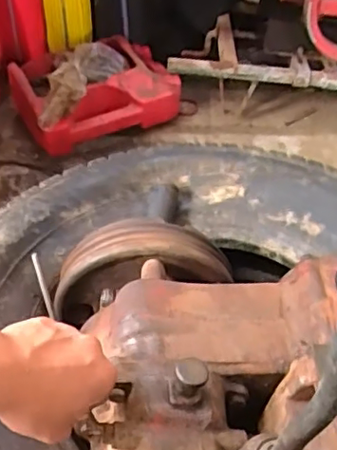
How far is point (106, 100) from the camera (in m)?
1.072
